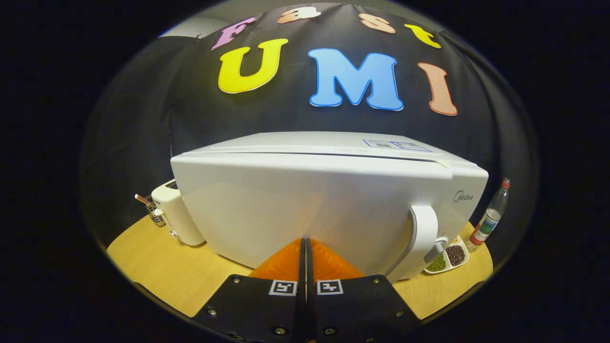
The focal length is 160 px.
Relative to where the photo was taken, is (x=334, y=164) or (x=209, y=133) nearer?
(x=334, y=164)

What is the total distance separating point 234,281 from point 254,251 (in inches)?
5.26

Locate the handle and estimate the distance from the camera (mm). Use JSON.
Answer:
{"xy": [423, 233], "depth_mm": 83}

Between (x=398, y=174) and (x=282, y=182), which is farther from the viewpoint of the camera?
(x=282, y=182)

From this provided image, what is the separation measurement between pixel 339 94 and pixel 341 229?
50.8cm

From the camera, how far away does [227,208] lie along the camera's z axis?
150 mm

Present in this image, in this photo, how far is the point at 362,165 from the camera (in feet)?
0.333

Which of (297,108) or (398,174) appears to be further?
(297,108)

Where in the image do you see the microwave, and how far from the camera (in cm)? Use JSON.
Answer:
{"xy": [305, 199], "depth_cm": 11.9}

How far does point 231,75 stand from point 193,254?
716 mm

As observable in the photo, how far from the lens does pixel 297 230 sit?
13.7 centimetres

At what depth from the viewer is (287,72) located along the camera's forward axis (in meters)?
0.438

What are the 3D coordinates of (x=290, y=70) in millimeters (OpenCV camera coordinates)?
(-70, -449, 435)

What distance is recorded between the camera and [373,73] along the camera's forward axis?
40.1 cm

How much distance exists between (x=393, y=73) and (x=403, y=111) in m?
0.182

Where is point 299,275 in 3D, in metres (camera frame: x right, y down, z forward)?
(-0.006, 0.071, 0.081)

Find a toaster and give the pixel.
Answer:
[175,216]

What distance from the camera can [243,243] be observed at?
179 millimetres

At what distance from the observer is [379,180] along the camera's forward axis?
0.324 ft

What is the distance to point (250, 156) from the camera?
5.01 inches
